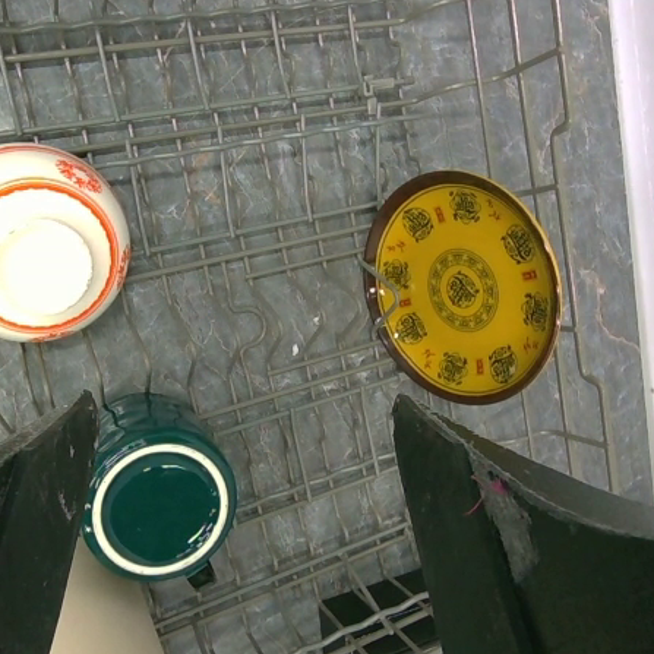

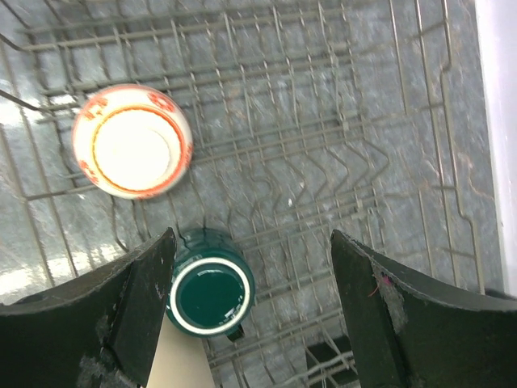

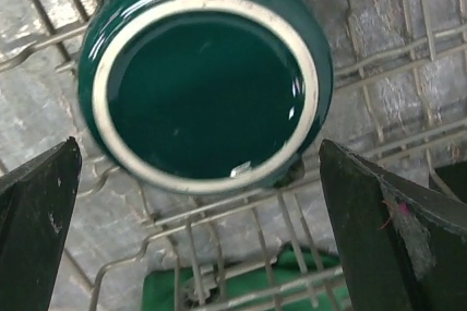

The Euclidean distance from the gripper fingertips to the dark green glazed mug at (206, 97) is 0.025 meters.
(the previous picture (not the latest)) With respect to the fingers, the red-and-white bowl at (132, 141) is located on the left.
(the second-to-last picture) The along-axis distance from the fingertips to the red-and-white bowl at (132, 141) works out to 0.126 meters.
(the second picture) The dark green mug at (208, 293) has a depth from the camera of 0.275 meters.
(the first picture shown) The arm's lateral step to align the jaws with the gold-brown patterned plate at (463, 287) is 0.140 meters to the right.
